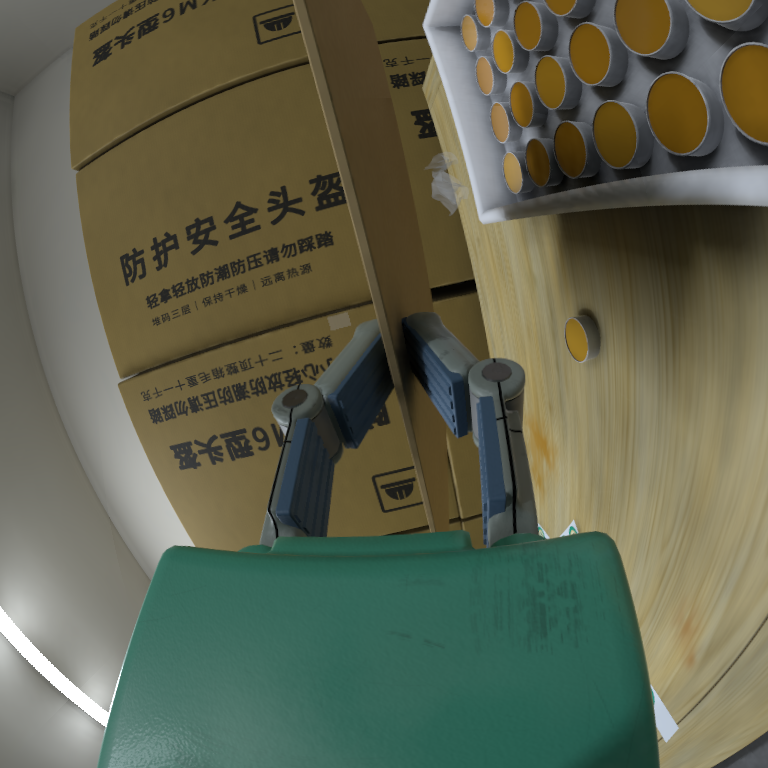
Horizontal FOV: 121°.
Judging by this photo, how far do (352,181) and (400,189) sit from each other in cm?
13.2

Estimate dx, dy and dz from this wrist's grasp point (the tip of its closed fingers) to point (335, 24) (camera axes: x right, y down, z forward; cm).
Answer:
(-2.1, -10.1, -5.4)

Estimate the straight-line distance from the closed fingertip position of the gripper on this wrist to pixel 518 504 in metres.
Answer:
0.073

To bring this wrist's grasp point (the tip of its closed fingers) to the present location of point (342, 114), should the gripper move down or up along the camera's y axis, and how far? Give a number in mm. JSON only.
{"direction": "up", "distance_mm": 56}

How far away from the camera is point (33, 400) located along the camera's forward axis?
47.38 inches

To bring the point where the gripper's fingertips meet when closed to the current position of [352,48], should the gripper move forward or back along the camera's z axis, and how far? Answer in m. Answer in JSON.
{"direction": "back", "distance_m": 0.031}

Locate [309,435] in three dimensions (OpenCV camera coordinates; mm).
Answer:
(-19, 13, 90)

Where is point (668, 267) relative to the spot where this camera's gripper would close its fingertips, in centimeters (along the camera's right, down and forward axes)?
(20.8, -7.8, 7.9)

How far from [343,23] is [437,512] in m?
0.223

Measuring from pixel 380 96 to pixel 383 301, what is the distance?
0.156m

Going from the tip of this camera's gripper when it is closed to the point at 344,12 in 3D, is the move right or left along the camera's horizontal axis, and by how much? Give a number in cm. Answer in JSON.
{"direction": "left", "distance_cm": 2.2}

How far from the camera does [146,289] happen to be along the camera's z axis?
2.682ft

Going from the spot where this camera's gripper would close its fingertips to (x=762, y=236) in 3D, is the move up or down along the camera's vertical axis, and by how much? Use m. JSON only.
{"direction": "up", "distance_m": 0.073}

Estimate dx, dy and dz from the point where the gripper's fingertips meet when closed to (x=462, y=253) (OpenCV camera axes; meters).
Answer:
(0.180, -0.300, 0.687)

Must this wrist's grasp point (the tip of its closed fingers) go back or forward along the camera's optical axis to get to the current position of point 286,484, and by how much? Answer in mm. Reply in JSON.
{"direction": "back", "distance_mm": 50}

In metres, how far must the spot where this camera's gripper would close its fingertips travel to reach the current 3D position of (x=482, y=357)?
0.791

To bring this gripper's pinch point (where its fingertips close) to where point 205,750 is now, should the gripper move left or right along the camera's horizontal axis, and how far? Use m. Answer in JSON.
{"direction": "left", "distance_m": 0.028}

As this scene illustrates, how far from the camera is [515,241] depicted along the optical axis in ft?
1.573

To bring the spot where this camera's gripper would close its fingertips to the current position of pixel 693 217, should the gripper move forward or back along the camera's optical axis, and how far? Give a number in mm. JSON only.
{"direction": "forward", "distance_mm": 36}

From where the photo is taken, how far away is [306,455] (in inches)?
3.35
